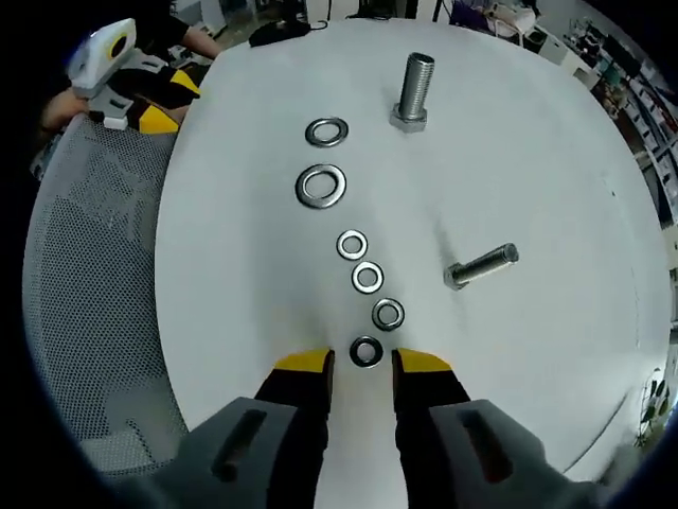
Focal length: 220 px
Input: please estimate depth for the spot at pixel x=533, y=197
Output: Approximately 14.6 centimetres.
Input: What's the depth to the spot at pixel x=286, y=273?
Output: The camera is 13.5 centimetres from the spot at pixel x=286, y=273.
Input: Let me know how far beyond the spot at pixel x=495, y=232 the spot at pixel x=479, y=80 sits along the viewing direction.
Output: About 5.5 centimetres.
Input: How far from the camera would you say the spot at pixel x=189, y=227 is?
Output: Somewhere near 14.7 centimetres.
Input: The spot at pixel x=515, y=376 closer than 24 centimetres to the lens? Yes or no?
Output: yes
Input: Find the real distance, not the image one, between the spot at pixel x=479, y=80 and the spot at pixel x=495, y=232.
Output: I'd say 23.0 centimetres.
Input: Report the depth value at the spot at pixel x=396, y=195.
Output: Looks like 14.7 centimetres.
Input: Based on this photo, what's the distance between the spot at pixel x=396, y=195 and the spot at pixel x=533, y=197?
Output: Roughly 13.0 centimetres.
